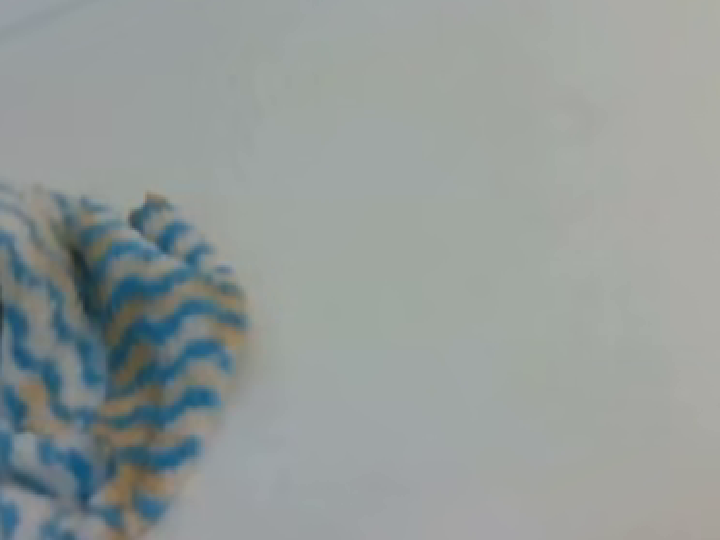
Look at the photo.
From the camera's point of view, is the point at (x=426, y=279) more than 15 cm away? Yes.
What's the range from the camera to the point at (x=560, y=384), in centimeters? 31.6 cm.
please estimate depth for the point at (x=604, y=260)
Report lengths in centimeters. 34.5 cm.
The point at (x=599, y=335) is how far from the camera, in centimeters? 32.5 cm.
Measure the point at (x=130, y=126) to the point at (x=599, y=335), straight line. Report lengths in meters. 0.210 m.
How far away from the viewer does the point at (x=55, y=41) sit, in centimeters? 51.2 cm.
